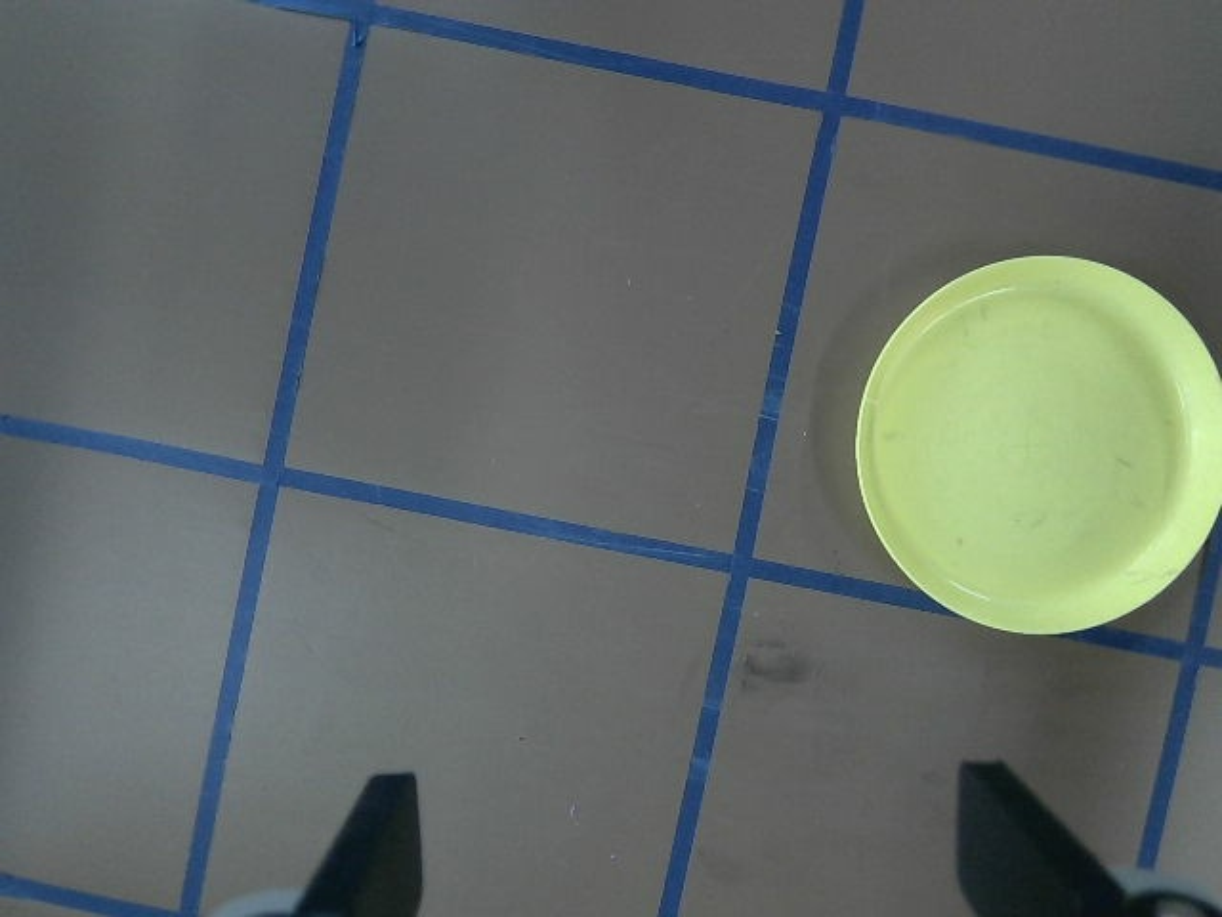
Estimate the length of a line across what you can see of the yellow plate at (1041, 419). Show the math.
True size: about 18.5 cm
Edges: (1038, 256), (1038, 631)
Size in pixels = 631 - 256 = 375 px
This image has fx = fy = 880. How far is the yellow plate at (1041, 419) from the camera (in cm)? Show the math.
Depth = focal length * true size / size in pixels = 880 * 18.5 / 375 = 43.4 cm
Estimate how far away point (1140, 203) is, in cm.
44.6
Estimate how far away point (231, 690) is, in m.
0.453
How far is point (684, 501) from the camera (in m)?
0.450
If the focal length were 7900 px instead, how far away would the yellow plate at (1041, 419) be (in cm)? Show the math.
Depth = focal length * true size / size in pixels = 7900 * 18.5 / 375 = 389.7 cm
